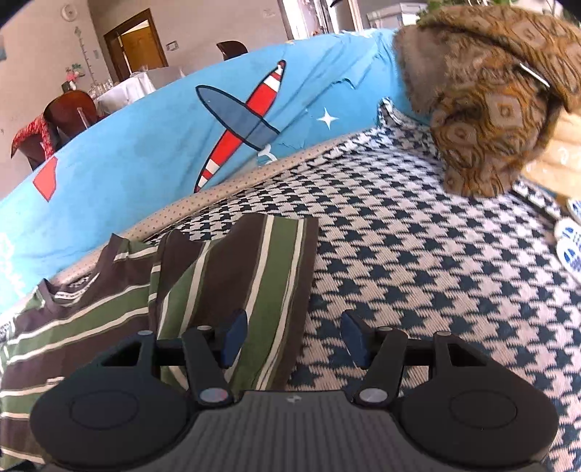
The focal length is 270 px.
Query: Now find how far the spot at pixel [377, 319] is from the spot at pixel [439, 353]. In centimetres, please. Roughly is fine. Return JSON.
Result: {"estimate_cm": 9}
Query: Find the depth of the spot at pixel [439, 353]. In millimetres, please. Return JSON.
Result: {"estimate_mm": 72}
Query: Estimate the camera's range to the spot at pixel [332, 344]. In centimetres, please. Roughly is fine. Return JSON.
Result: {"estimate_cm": 16}
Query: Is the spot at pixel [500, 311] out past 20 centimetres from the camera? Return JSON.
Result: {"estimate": false}
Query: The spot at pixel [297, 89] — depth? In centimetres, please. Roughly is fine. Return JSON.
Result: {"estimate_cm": 32}
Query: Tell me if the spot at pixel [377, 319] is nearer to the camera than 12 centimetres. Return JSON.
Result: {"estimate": false}
